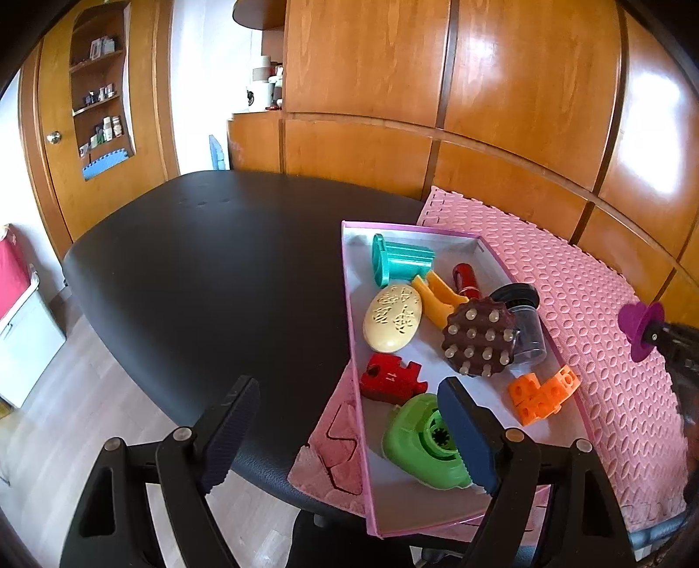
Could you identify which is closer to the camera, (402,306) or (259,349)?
(402,306)

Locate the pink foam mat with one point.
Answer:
[581,289]

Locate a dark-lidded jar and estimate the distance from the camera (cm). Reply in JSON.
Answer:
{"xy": [527, 326], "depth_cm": 19.0}

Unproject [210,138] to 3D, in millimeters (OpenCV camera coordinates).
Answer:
(-644, -777, 959)

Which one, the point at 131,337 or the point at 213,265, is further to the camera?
the point at 213,265

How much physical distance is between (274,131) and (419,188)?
40.9 cm

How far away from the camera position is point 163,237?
1.312ft

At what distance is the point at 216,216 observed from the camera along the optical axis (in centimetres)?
44.9

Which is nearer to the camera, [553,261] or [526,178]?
[553,261]

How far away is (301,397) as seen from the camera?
203 mm

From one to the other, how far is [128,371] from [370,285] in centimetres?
30.3

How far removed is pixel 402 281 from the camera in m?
0.271

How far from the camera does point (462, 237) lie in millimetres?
320

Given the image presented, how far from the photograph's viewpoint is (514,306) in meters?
0.205

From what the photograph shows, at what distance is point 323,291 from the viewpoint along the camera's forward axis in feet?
0.985

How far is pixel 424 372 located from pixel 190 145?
6.140ft

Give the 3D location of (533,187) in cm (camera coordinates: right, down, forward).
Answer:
(39.9, -25.3, 43.7)

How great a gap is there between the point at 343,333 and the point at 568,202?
574 millimetres

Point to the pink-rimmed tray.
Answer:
[356, 332]

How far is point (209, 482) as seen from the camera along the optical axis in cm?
5.7

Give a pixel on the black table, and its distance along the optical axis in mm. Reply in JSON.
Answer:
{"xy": [197, 271], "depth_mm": 326}
